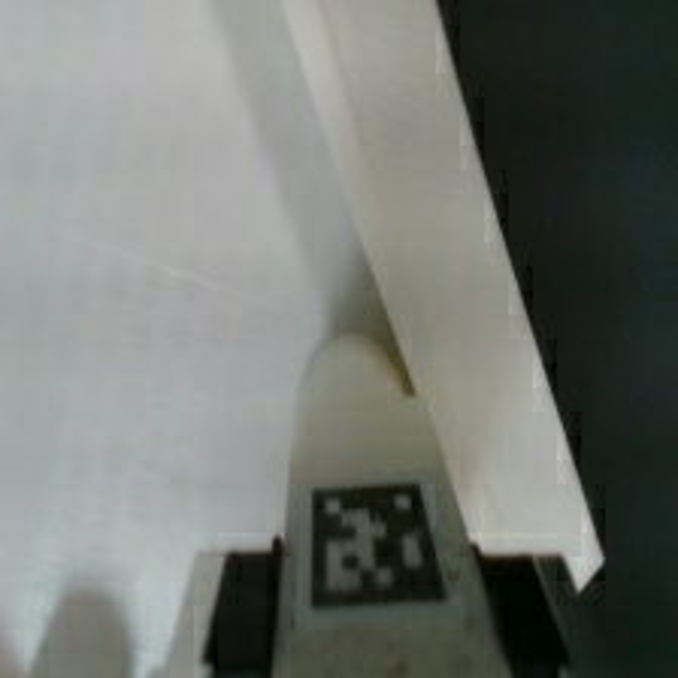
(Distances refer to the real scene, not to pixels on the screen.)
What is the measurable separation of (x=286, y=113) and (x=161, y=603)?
9.0 cm

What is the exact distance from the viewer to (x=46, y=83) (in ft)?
0.397

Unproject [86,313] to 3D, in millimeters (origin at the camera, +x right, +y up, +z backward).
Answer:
(-70, 3, -130)

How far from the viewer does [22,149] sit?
12.3 cm

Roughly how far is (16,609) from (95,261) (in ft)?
0.218

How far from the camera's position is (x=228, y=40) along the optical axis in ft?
0.400

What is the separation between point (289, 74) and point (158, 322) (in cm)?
5.2

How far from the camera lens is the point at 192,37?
0.398ft

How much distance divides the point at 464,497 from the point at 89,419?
4.05 inches

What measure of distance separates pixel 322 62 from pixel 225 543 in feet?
0.282

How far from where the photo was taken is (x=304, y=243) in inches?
5.15

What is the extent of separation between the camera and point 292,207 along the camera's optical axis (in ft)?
0.423

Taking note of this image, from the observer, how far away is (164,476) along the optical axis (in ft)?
0.455

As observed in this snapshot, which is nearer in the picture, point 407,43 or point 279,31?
point 407,43

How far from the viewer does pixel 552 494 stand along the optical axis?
118 millimetres

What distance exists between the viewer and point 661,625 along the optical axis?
0.157 meters

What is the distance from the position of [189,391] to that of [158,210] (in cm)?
2.9

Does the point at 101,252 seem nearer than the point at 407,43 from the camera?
No

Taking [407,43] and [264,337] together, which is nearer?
[407,43]

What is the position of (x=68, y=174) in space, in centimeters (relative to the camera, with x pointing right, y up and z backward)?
(-7.1, 2.3, -12.4)

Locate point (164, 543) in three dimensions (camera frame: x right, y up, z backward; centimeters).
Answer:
(-5.3, -3.5, -14.2)
